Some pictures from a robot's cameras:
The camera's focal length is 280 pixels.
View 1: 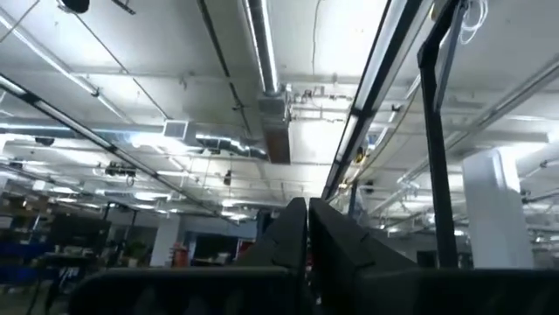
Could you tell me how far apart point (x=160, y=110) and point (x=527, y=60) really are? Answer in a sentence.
That's roughly 3.90 m.
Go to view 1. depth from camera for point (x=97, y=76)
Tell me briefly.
About 3.04 m from the camera.
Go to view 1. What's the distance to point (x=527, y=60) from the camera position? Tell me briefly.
Around 2.31 m.
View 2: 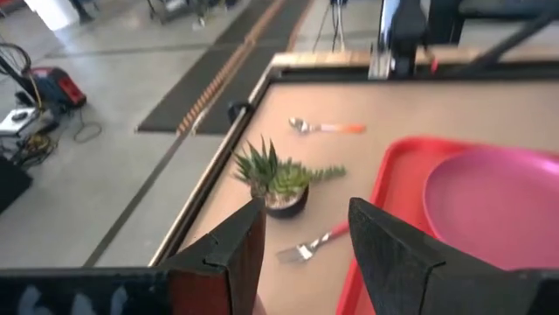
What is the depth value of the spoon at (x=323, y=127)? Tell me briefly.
About 0.67 m.
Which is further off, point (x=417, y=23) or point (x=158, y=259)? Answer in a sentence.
The farther one is point (x=417, y=23).
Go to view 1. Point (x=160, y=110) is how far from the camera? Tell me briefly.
Around 3.72 m.
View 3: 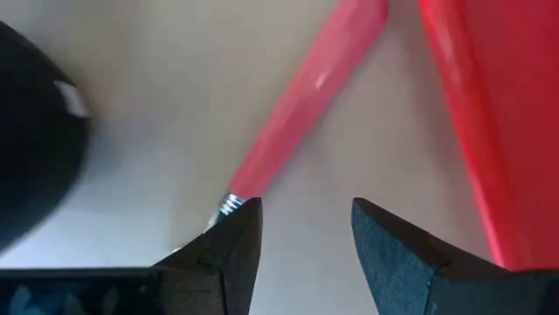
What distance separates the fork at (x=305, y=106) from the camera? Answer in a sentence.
The fork at (x=305, y=106) sits about 0.13 m away.
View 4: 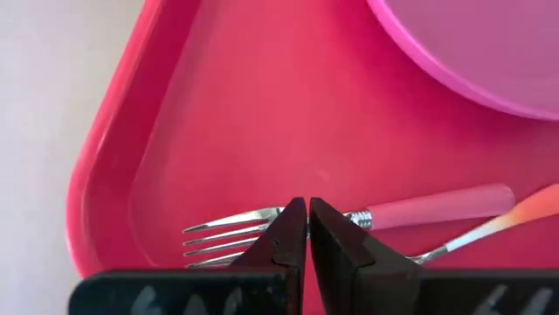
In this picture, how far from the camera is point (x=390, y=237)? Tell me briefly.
0.18 m, roughly.
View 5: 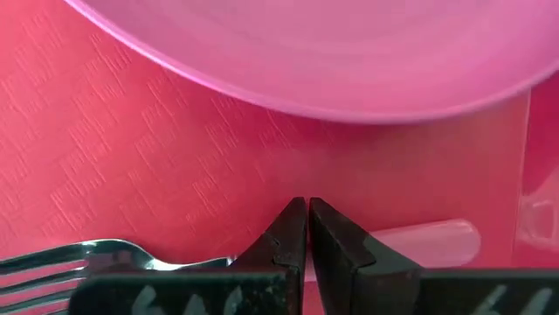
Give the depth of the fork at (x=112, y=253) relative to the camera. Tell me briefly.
About 0.10 m.
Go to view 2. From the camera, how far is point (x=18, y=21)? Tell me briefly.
5.42 m.
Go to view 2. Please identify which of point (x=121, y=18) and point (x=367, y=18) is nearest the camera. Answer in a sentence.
The closer one is point (x=367, y=18).
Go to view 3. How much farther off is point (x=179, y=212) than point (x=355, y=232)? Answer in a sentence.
It's 0.04 m farther away.
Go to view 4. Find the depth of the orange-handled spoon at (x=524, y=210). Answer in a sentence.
It's roughly 0.19 m from the lens.
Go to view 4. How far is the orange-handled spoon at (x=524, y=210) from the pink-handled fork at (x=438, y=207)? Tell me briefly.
Roughly 0.07 m in a straight line.
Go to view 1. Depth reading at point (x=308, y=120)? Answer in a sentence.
That's 3.50 m.
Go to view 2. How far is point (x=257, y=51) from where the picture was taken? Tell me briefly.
Estimated at 3.04 m.
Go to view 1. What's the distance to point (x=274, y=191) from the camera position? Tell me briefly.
Estimated at 6.00 m.
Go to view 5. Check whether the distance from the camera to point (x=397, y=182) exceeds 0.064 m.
yep
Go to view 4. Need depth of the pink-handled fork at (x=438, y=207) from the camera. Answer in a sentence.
Its depth is about 0.17 m.
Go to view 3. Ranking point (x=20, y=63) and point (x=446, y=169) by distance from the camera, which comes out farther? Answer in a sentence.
Point (x=446, y=169) is further.
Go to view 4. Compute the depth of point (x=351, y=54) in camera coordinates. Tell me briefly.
About 0.20 m.
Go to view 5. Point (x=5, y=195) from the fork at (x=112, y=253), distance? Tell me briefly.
Roughly 0.04 m.
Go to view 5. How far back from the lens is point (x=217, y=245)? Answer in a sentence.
It's roughly 0.11 m from the lens.
